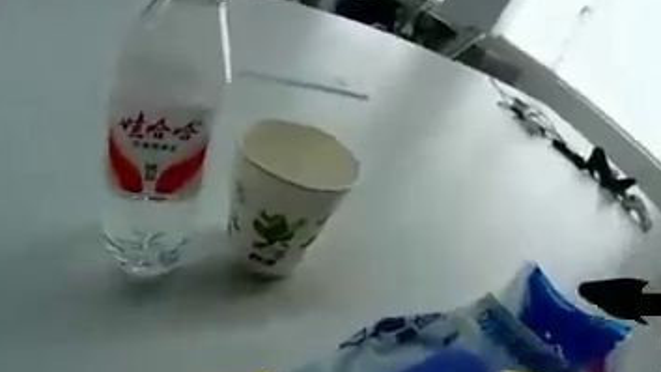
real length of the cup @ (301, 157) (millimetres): 90
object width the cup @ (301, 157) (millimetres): 58
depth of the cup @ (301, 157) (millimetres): 227
